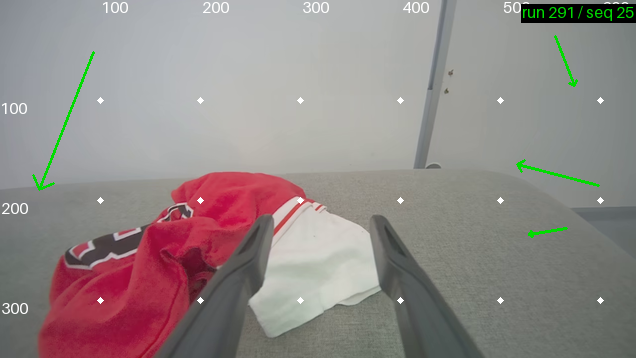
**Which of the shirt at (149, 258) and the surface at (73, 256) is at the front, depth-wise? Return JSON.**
{"estimate": "shirt at (149, 258)"}

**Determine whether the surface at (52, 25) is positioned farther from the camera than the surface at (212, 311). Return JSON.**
{"estimate": true}

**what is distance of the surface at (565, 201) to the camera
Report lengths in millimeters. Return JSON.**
{"estimate_mm": 676}

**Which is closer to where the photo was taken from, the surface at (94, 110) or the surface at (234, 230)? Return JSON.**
{"estimate": "surface at (234, 230)"}

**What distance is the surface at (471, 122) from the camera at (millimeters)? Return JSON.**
{"estimate_mm": 562}

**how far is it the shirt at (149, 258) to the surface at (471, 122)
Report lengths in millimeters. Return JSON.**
{"estimate_mm": 642}

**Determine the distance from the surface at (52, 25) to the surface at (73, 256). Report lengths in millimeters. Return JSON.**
{"estimate_mm": 505}

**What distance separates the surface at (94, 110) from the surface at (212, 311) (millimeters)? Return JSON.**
{"estimate_mm": 617}

